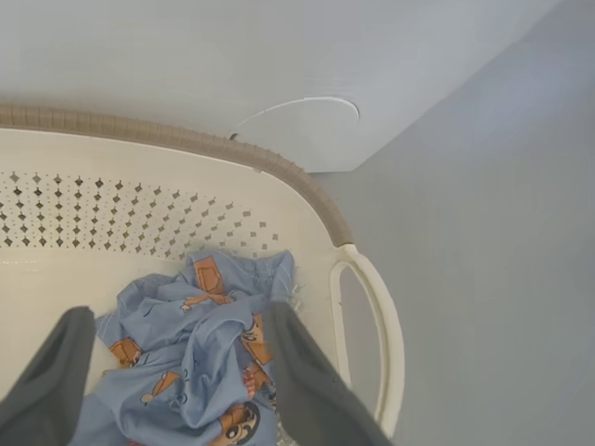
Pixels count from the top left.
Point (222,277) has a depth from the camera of 291 mm.
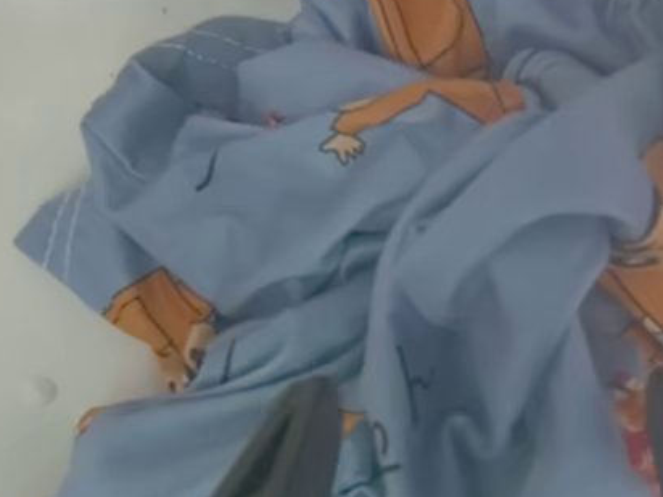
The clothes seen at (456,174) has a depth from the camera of 103 mm.
